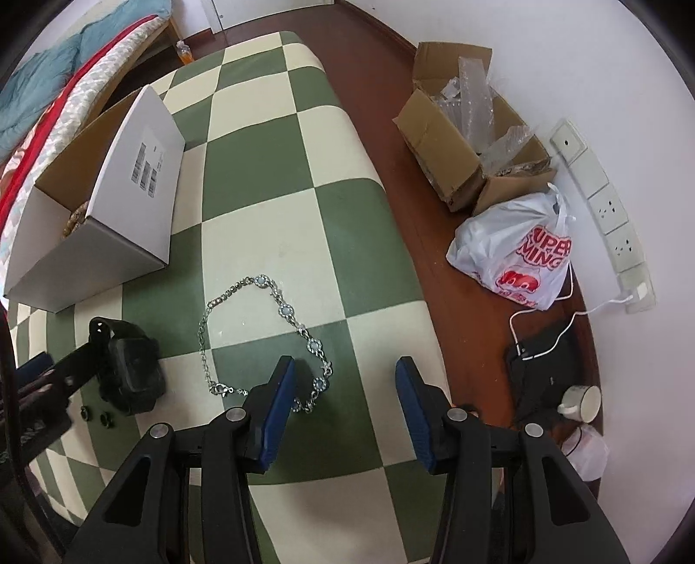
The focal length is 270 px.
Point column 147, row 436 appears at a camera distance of 2.2 inches.
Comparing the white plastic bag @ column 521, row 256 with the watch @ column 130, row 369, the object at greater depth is the white plastic bag.
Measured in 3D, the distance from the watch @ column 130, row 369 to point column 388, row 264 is 6.1 inches.
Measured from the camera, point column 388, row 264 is 5.6 inches away.
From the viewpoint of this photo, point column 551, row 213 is 16.0 inches away.
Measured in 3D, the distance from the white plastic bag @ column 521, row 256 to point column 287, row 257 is 19.2 inches.
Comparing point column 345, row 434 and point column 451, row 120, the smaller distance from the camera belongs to point column 345, row 434.
